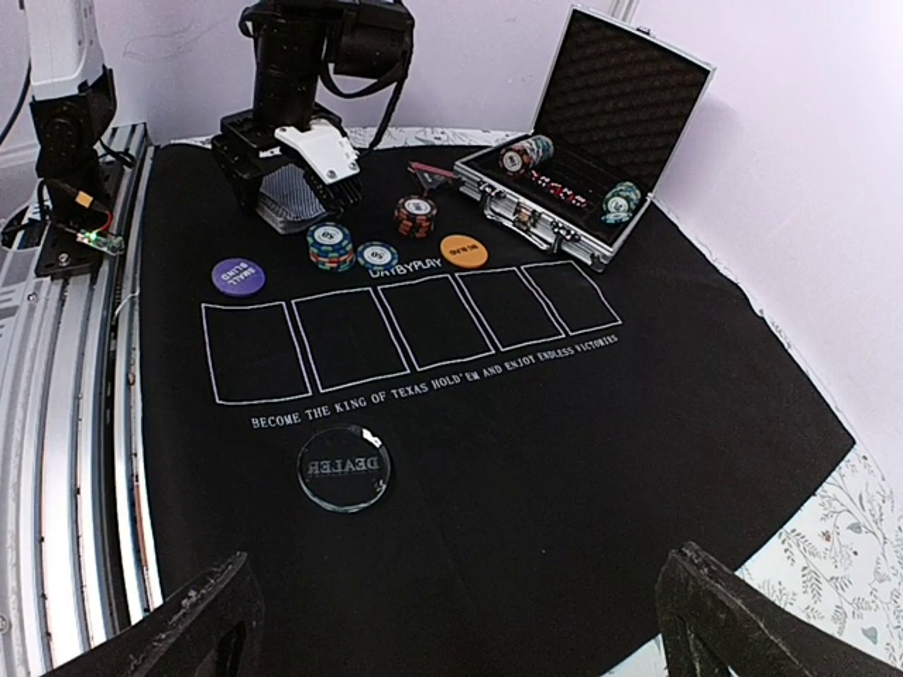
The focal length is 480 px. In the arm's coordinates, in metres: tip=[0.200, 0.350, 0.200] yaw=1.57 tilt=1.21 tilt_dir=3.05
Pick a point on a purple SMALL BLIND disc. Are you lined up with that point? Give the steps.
Purple SMALL BLIND disc: pixel (240, 278)
Spot straight below the gripper: (383, 654)
Gap right in the image ≈ -0.145 m
Gap up in the image ≈ 0.271 m
Image right, in the arm's axes = (cos(yaw), sin(yaw)) = (cos(1.57), sin(1.57)) = (0.001, 1.000)
Image up, in the arm's axes = (-sin(yaw), cos(yaw)) = (-1.000, 0.001)
Move = gap right × image right + gap up × image up = -0.145 × (0.001, 1.000) + 0.271 × (-1.000, 0.001) = (-0.271, -0.145) m
Goal = tip + move = (0.200, 0.350) + (-0.271, -0.145) = (-0.071, 0.205) m
Distance to move = √((-0.271)² + (-0.145)²) = 0.307 m
Lined up (within 0.02 m)? 0.307 ≥ 0.02, so no
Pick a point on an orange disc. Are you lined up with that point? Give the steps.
Orange disc: pixel (462, 250)
Spot straight below the gripper: (383, 654)
Gap right in the image ≈ 0.050 m
Gap up in the image ≈ 0.364 m
Image right, in the arm's axes = (cos(yaw), sin(yaw)) = (cos(1.57), sin(1.57)) = (0.001, 1.000)
Image up, in the arm's axes = (-sin(yaw), cos(yaw)) = (-1.000, 0.001)
Move = gap right × image right + gap up × image up = 0.050 × (0.001, 1.000) + 0.364 × (-1.000, 0.001) = (-0.364, 0.050) m
Goal = tip + move = (0.200, 0.350) + (-0.364, 0.050) = (-0.164, 0.400) m
Distance to move = √((-0.364)² + 0.050²) = 0.367 m
Lined up (within 0.02 m)? 0.367 ≥ 0.02, so no
